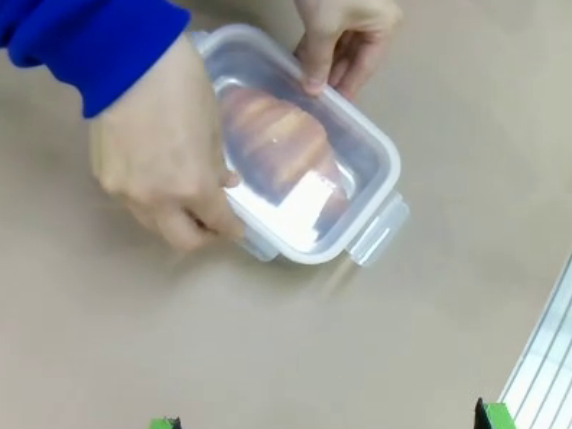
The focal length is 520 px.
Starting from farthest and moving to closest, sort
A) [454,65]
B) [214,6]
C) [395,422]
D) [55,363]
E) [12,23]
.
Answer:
[454,65], [214,6], [395,422], [55,363], [12,23]

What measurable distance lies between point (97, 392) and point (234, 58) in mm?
303

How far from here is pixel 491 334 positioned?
0.46 meters

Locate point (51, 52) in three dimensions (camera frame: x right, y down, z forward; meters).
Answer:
(-0.139, -0.099, 0.281)

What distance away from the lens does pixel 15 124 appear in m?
0.42

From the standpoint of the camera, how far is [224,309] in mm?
412

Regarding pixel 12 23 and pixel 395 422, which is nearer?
pixel 12 23

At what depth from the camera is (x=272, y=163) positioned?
43.4 cm

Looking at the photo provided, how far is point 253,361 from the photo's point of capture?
0.41 metres

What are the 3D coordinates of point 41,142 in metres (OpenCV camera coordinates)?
(-0.212, -0.067, 0.419)

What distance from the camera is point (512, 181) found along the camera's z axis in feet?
1.69

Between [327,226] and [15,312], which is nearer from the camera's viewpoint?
[15,312]

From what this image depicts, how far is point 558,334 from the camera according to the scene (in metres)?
0.60

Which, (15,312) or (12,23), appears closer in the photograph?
(12,23)

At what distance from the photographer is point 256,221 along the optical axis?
40.4 centimetres

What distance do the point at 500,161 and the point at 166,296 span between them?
362 millimetres

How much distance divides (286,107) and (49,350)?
278mm

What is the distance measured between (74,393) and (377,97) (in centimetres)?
38.4

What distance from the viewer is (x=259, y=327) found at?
414 millimetres

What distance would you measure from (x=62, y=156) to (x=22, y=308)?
13.1cm

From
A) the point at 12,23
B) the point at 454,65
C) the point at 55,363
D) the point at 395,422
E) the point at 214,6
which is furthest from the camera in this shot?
the point at 454,65

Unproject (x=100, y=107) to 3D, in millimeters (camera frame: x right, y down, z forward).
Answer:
(-112, -67, 301)

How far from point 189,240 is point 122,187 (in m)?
0.06
